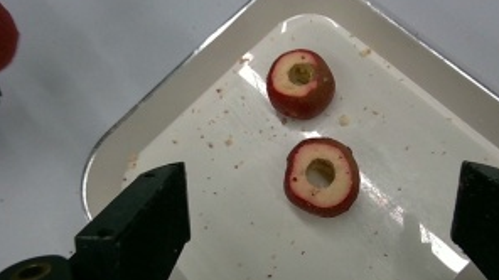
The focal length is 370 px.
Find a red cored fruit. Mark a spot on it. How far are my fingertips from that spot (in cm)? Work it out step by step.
Where the fingertips would meet: pixel (316, 178), depth ≈ 11.2 cm
Red cored fruit: pixel (321, 179), depth ≈ 14.2 cm
Ahead = object depth − fingertip depth = 14.2 − 11.2 = 3.0 cm
Right of the fingertips ≈ 0.4 cm
Down from the fingertips ≈ 0.2 cm
Straight-line distance = √(ahead² + right² + down²) = √(3.0² + 0.4² + 0.2²) = 3.0 cm
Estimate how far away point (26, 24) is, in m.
0.216
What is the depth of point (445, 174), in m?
0.148
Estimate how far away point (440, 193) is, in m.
0.146
